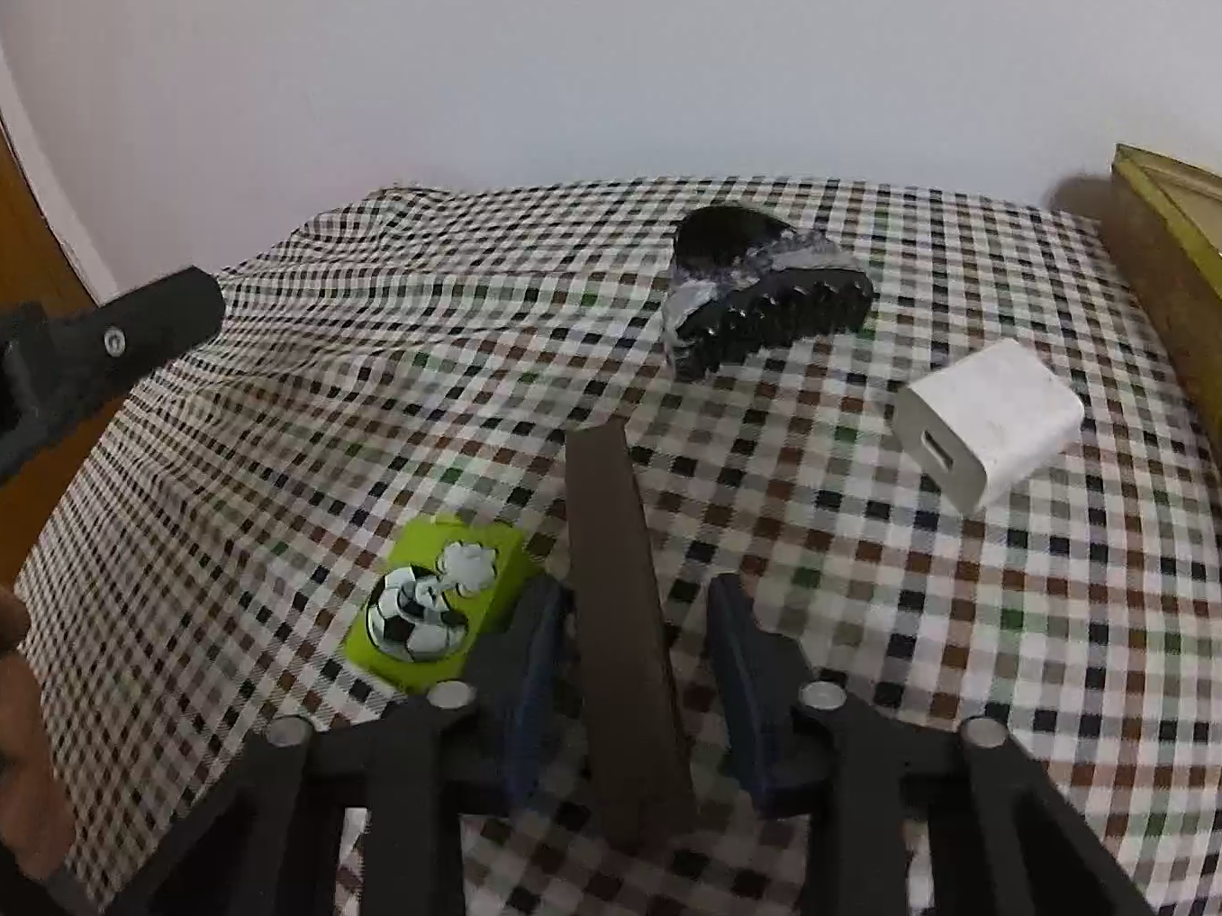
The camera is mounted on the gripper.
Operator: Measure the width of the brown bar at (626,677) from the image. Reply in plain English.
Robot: Just about 1.6 cm.
